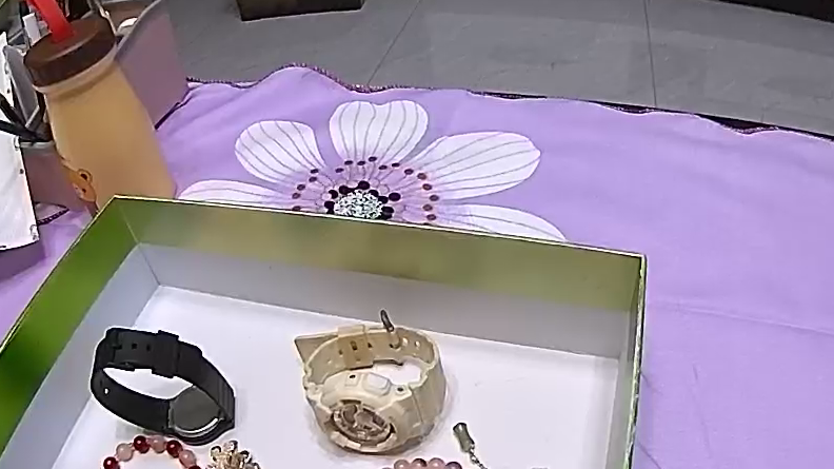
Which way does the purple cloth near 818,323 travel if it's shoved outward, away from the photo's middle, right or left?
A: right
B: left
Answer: A
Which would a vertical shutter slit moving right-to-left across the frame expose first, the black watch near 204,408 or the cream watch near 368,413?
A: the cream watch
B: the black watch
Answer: A
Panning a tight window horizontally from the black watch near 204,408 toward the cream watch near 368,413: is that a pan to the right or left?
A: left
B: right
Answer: B
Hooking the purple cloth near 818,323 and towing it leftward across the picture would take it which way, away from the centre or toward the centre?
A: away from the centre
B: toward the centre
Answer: B
